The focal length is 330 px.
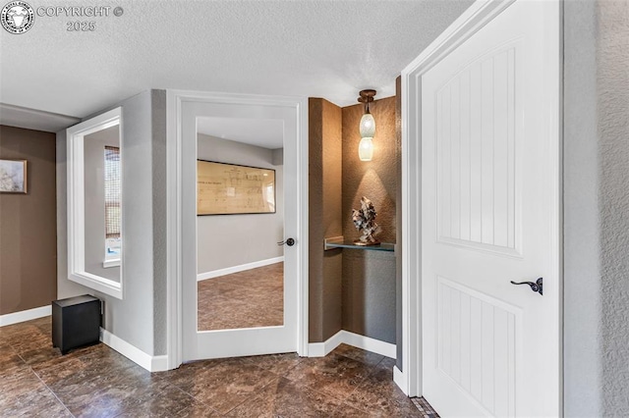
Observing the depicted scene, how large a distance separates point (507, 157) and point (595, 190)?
1.32 feet

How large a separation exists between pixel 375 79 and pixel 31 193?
372 centimetres

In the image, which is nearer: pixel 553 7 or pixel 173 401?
pixel 553 7

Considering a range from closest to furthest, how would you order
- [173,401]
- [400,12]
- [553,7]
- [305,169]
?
[553,7], [400,12], [173,401], [305,169]

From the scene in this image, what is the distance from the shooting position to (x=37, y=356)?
2.64 metres

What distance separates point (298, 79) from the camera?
222 centimetres

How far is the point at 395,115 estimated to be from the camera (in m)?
2.39

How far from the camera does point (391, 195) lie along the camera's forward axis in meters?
2.58

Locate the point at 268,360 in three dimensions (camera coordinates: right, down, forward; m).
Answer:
(-0.35, 1.18, 2.54)

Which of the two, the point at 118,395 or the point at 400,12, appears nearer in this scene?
the point at 400,12

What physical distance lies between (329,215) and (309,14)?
5.09 ft

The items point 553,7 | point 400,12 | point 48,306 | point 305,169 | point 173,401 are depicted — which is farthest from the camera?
point 48,306

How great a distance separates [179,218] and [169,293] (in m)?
0.56

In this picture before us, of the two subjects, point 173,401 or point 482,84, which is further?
point 173,401

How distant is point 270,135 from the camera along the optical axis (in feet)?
8.60

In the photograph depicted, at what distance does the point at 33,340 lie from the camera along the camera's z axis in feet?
9.68

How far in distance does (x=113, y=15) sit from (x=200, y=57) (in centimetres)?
49

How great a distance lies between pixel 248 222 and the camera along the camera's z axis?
2584mm

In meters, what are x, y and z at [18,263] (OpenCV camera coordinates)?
(-3.09, 0.57, 3.42)

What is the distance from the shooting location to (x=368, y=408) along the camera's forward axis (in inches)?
76.6

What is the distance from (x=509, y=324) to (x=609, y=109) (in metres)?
0.88

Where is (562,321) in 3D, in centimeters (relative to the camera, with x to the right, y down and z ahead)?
(85, 38, 112)

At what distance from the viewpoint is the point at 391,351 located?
2605mm
